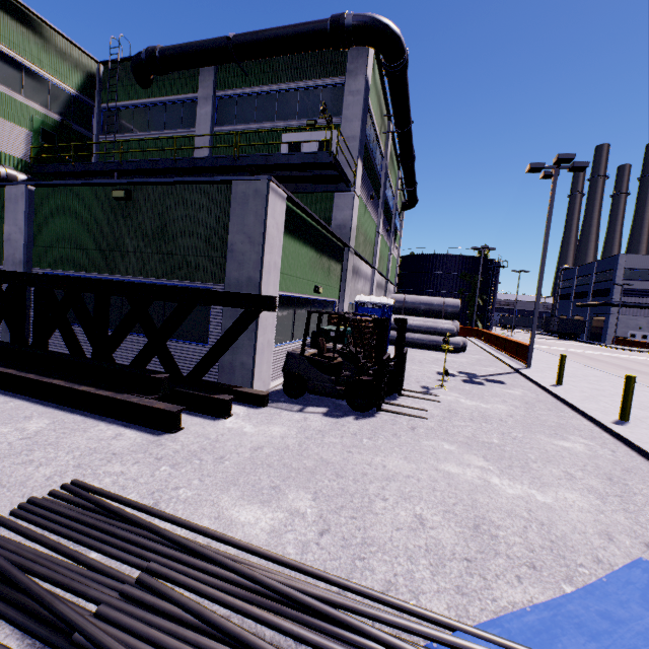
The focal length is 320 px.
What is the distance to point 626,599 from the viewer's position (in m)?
2.88

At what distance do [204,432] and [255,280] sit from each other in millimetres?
3482

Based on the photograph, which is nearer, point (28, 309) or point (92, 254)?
point (92, 254)

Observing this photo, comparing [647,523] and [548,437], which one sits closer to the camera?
[647,523]

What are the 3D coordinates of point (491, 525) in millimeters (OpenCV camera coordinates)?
(1981, 2390, 3854)

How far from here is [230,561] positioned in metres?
2.76

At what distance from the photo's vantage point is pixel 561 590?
3.01 metres

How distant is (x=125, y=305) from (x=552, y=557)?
33.7 feet

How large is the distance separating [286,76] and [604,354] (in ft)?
125

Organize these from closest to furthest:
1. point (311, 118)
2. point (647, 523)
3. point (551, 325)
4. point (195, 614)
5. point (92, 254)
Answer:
point (195, 614), point (647, 523), point (92, 254), point (311, 118), point (551, 325)

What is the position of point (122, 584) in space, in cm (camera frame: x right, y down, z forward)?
(-160, 206, 257)

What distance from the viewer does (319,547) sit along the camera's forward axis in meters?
3.26

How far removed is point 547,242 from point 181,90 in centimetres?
2060

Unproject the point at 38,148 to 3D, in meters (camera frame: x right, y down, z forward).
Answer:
(-14.70, -9.03, 16.66)

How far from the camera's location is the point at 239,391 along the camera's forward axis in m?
7.36

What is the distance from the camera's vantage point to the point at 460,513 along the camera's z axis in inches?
159

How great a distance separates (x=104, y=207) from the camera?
356 inches

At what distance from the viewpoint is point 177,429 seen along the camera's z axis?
5.54 m

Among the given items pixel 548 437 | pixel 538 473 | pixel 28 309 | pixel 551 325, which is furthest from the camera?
pixel 551 325

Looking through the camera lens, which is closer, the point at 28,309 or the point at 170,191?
the point at 170,191

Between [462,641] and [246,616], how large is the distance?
5.03 ft

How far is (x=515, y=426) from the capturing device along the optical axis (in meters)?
7.55

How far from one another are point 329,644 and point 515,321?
280 feet
